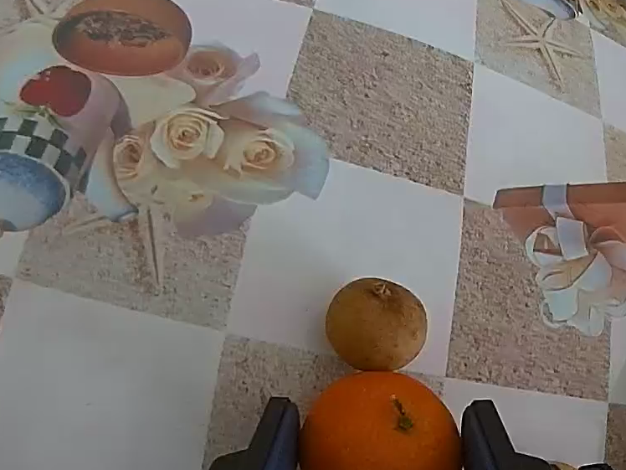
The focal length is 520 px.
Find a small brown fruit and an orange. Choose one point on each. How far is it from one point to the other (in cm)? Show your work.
Small brown fruit: at (377, 319), depth ~ 12.9 cm
Orange: at (382, 455), depth ~ 10.9 cm
Offset across the image ~ 2.9 cm
Depth offset = 12.9 - 10.9 = 2.0 cm
Total distance = sqrt(offset across the image**2 + depth offset**2) = sqrt(2.9**2 + 2.0**2) = 3.5 cm
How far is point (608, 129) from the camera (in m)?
0.208
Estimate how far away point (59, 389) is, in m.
0.119
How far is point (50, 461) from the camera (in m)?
0.112
